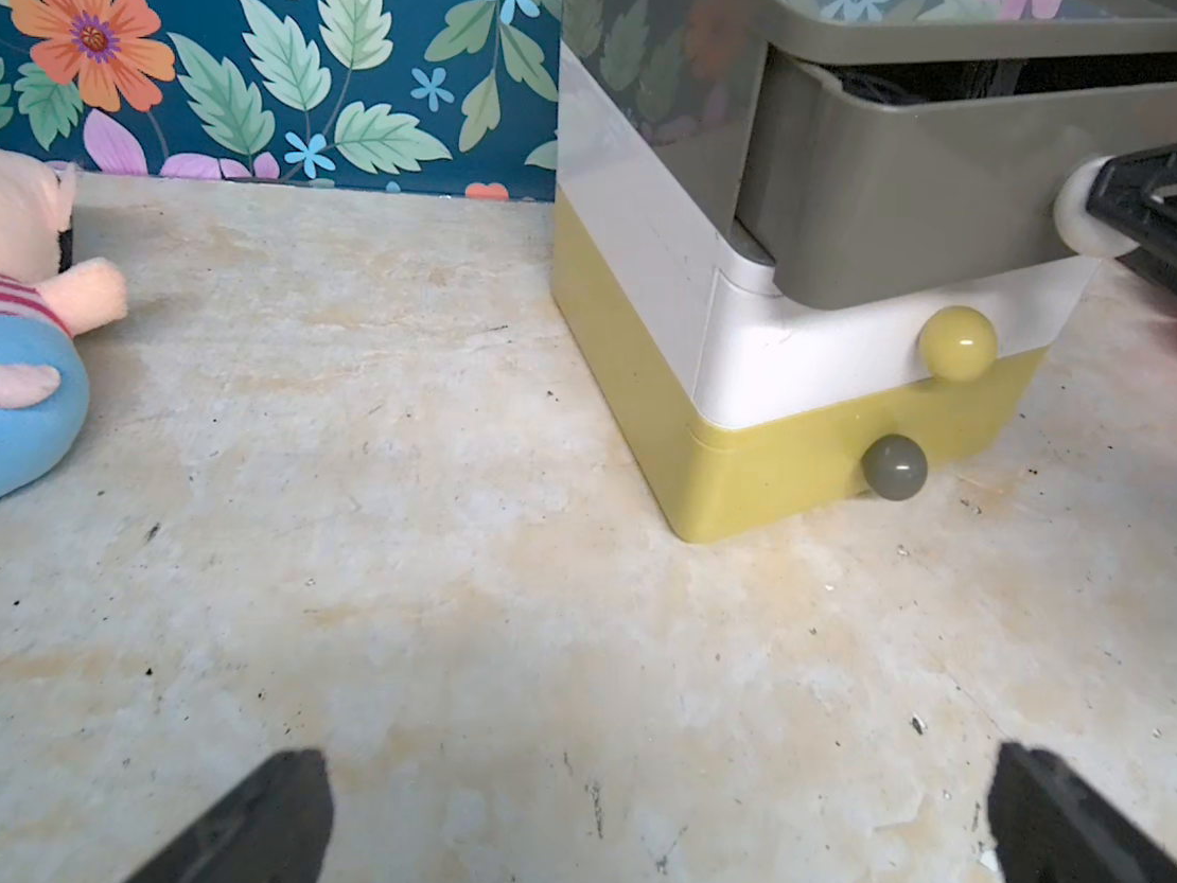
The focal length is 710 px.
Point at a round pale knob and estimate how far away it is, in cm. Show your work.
Location: (958, 336)
Edge pixels: (918, 343), (997, 343)
Size in pixels = 997 - 918 = 79 px
True size ~ 3.1 cm
Depth = focal length * true size / size in pixels = 710 * 3.1 / 79 = 27.9 cm
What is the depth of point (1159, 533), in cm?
37.9
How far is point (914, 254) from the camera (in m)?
0.222
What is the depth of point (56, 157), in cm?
49.4
